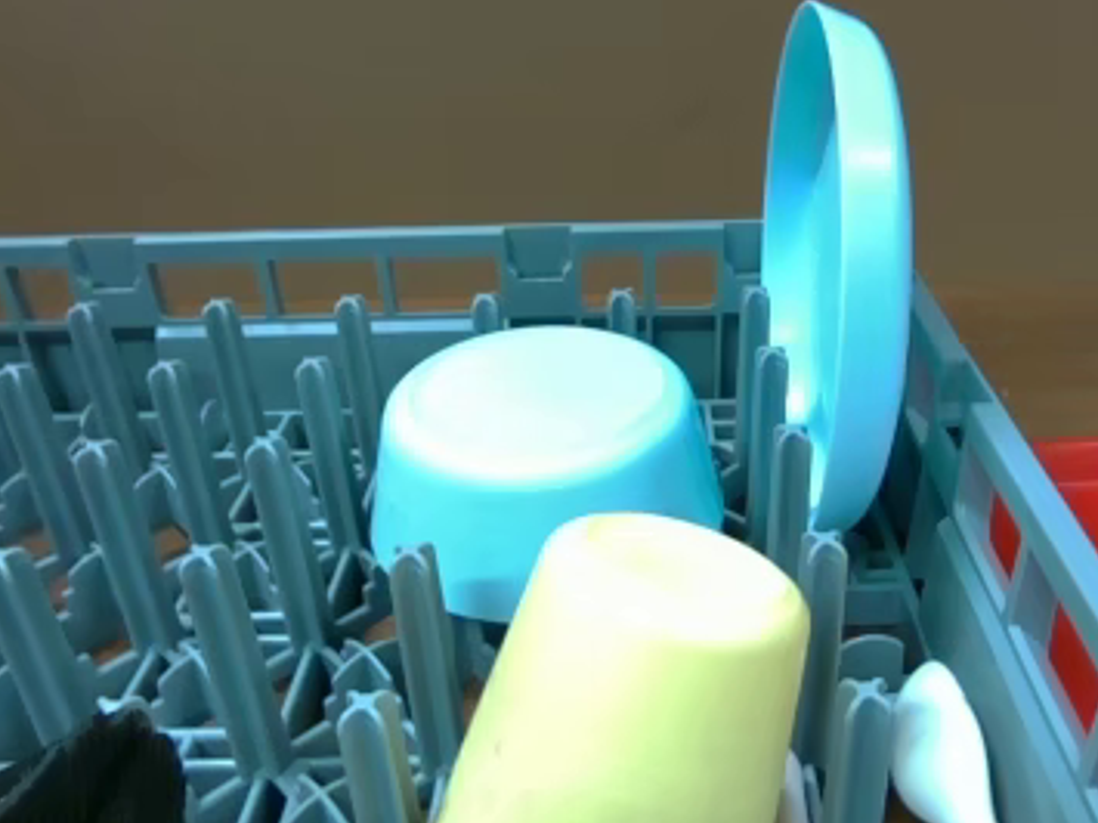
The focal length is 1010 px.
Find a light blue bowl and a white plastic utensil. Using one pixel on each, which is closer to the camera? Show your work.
Light blue bowl: pixel (542, 425), depth ≈ 29.9 cm
White plastic utensil: pixel (941, 771), depth ≈ 26.0 cm
Compare the depths: 26.0 < 29.9
Closer: white plastic utensil
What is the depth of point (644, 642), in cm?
19.1
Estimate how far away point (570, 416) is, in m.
0.301
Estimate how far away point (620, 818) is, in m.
0.187
